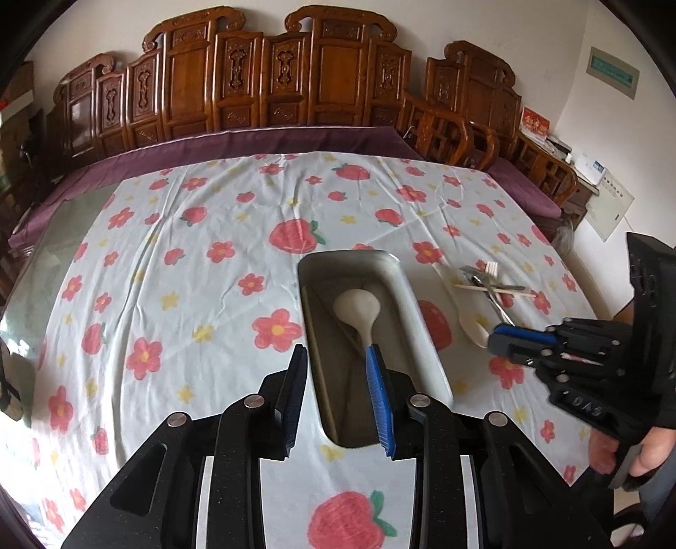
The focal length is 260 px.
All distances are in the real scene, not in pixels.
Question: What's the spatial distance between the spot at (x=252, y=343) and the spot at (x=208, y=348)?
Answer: 52 millimeters

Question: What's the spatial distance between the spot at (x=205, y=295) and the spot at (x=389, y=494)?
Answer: 313 millimeters

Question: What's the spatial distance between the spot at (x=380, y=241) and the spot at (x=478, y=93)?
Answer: 1373 millimeters

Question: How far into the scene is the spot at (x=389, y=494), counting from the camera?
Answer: 190 millimeters

